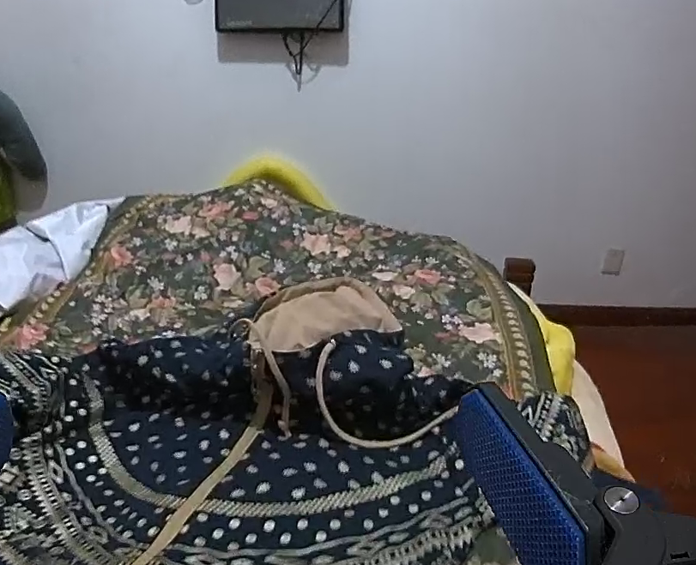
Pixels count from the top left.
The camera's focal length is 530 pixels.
**Question:** ok so the spot at (422, 339) and the spot at (473, 34), which one is further away from the camera in this shot
Reply in plain English.
**Answer:** The spot at (473, 34).

**Question:** How far from the camera would you say the spot at (435, 127) is? Reply in plain English.
**Answer:** About 166 centimeters.

**Question:** Give the depth of the spot at (443, 204) relative to the camera. Reply in plain English.
**Answer:** About 177 centimeters.

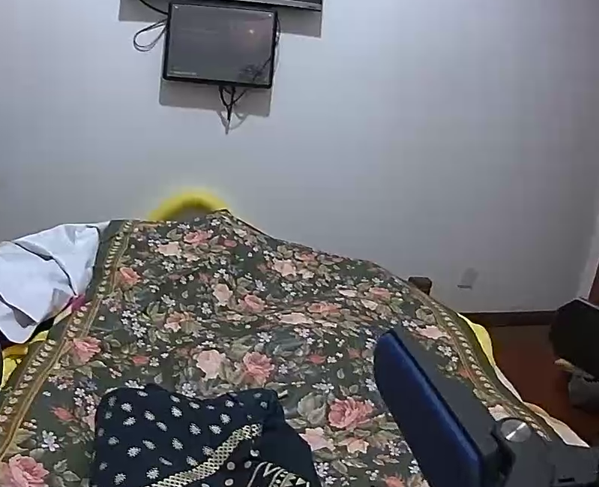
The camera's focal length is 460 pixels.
**Question:** ok so the spot at (510, 407) and the spot at (540, 116), which one is further away from the camera in this shot
Reply in plain English.
**Answer:** The spot at (540, 116).

**Question:** How far from the camera would you say the spot at (289, 103) is? Reply in plain English.
**Answer:** About 173 centimeters.

**Question:** Give the depth of the spot at (438, 55) relative to the camera. Reply in plain English.
**Answer:** About 177 centimeters.

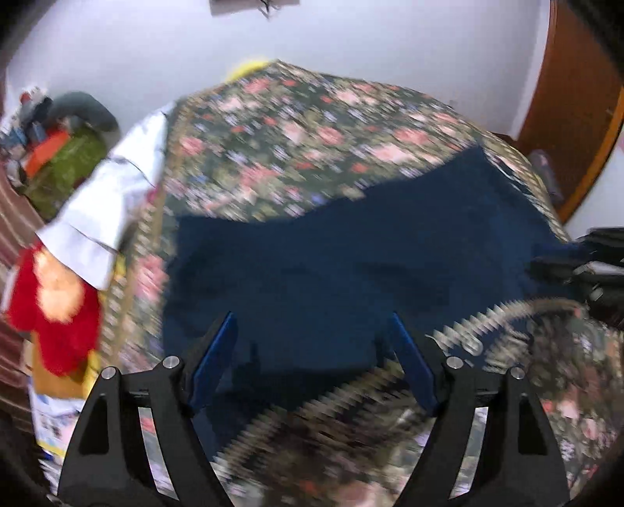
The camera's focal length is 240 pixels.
**Question:** ok so the spot at (223, 433) and the spot at (490, 179), which one is further away from the camera in this shot
Reply in plain English.
**Answer:** The spot at (490, 179).

**Question:** How far from the camera would you say the spot at (321, 328) is? Reply in plain English.
**Answer:** About 18 centimeters.

**Question:** Give the depth of the spot at (119, 156) relative to the camera. Reply in plain English.
**Answer:** About 39 centimeters.

